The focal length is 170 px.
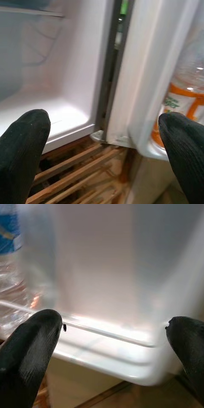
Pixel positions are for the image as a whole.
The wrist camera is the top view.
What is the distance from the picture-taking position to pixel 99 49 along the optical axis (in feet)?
0.982

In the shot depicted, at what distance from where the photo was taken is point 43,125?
0.085 meters

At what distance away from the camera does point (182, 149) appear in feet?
0.255

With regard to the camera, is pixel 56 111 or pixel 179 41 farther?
pixel 56 111

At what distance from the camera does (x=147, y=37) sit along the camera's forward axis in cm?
23.3

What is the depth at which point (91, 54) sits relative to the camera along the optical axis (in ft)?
1.034

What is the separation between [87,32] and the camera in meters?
0.310

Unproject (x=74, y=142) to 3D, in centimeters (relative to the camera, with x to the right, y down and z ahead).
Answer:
(-5.9, 8.5, 36.1)

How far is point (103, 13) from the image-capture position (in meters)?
0.275

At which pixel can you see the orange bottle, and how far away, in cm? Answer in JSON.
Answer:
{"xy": [191, 85], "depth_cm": 22.8}

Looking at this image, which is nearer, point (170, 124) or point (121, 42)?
point (170, 124)

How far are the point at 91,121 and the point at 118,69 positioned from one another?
0.434ft

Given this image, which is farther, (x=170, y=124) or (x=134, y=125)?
(x=134, y=125)

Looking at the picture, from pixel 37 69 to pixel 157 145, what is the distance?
33.9 centimetres

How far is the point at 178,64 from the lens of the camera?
0.768 feet

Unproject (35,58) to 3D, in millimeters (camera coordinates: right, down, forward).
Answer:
(-168, -109, 425)

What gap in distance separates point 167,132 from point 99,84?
9.62 inches

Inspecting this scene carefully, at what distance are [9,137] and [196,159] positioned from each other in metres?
0.072
